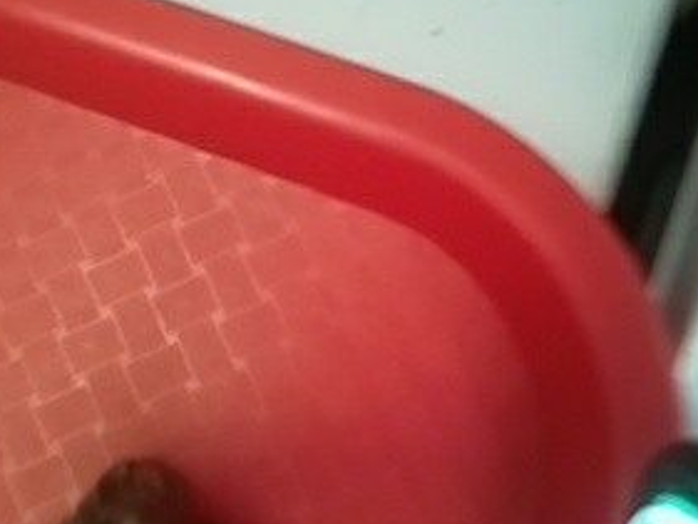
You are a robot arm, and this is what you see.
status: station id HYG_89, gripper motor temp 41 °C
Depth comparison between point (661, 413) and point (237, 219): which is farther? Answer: Point (237, 219)
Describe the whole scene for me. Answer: A red tray with a raised, rounded rim and a woven-pattern base fills most of the view, resting on a pale surface. A dark brown rounded object pokes in at the bottom left, and something dark with a bright green-teal glow sits at the bottom right corner. The image is a bit blurry.
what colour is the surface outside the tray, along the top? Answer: It's a pale, whitish colour.
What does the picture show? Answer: It's a blurry close-up of the corner of a red tray with a basket-weave pattern, with a dark brown object partly visible at the bottom edge.
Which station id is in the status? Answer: The station id is HYG_89.
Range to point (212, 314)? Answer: ~13.4 centimetres
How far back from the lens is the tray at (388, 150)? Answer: ~12.2 centimetres
